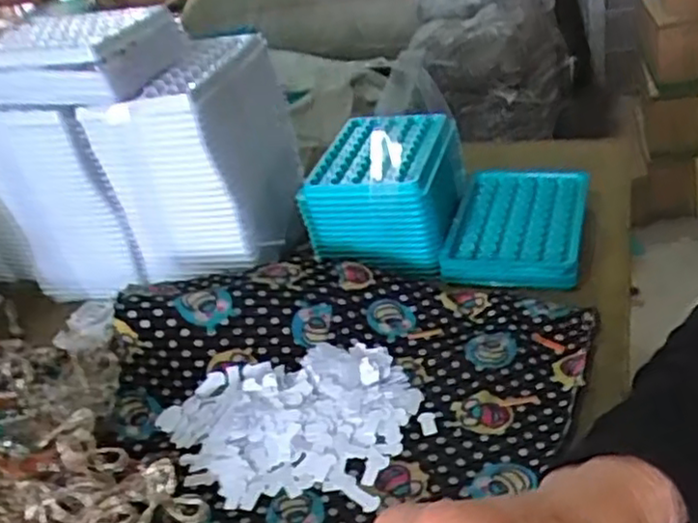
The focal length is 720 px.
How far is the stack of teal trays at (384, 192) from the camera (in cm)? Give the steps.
Edge pixels: (297, 193), (463, 193)
True size: about 12.6 cm
Size in pixels = 463 - 297 = 166 px
Depth = focal length * true size / size in pixels = 720 * 12.6 / 166 = 54.7 cm
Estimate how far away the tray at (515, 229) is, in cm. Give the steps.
Edge pixels: (447, 237), (582, 237)
True size: about 10.3 cm
Size in pixels = 582 - 447 = 135 px
Depth = focal length * true size / size in pixels = 720 * 10.3 / 135 = 54.9 cm
